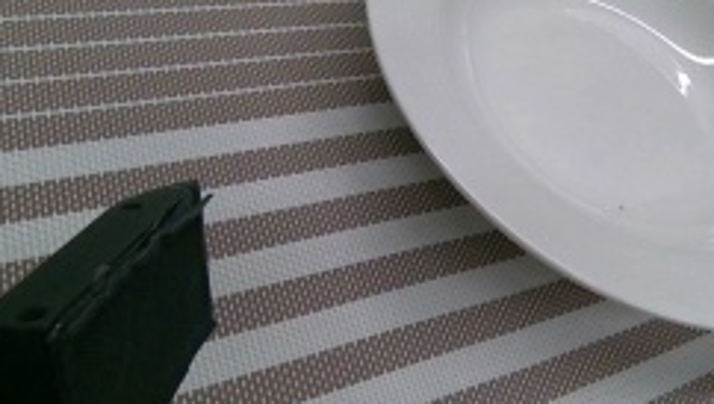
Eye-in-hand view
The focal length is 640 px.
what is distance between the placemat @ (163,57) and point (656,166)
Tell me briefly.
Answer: Looks like 18.3 centimetres.
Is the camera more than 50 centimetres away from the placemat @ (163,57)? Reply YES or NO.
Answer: NO
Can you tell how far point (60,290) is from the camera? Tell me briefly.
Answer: Looks like 6.8 centimetres.
